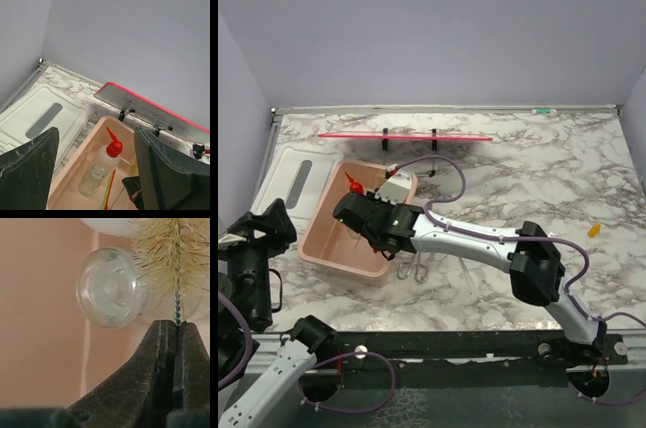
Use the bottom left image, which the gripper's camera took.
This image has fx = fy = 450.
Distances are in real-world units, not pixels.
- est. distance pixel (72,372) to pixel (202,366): 185 mm
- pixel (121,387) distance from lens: 93 mm
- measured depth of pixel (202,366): 101 mm
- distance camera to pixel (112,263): 205 mm
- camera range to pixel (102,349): 293 mm
